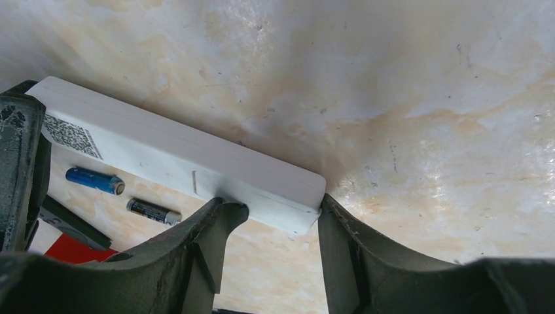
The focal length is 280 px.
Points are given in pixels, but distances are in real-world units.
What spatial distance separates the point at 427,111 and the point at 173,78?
10.3cm

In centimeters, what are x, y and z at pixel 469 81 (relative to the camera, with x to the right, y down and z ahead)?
(6.1, -2.5, 8.9)

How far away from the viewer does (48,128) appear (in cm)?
14.1

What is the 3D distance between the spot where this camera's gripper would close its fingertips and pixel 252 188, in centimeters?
2.3

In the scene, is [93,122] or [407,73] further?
[93,122]

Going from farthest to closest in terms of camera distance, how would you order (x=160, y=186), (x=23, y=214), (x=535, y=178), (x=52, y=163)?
1. (x=52, y=163)
2. (x=160, y=186)
3. (x=23, y=214)
4. (x=535, y=178)

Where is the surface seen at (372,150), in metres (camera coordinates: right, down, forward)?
(0.040, -0.003, 0.121)

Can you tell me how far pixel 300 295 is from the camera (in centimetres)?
27.4

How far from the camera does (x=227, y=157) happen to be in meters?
0.131

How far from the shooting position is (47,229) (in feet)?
1.177

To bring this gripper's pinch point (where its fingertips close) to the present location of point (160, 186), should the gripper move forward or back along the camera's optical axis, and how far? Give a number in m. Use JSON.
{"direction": "forward", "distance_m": 0.045}

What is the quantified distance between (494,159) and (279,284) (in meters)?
0.217

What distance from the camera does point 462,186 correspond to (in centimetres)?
12.1

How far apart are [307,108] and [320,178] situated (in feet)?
0.120

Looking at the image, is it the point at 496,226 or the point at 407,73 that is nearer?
the point at 407,73

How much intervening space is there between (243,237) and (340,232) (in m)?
0.137

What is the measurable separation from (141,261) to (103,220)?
259 millimetres

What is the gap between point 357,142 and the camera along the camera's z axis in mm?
120

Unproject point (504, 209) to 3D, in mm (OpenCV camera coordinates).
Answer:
(100, 22, 124)

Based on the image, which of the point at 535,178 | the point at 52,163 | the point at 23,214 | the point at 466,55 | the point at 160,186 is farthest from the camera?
the point at 52,163

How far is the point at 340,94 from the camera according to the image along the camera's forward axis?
0.347 feet

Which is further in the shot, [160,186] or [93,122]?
[160,186]

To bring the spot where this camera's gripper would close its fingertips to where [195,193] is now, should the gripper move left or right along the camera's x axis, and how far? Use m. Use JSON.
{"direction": "left", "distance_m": 0.040}

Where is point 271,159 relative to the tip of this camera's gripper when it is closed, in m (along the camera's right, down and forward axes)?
(0.001, -0.020, -0.014)

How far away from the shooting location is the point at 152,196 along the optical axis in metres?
0.209

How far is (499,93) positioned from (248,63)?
0.085m

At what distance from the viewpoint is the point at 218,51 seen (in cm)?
10.7
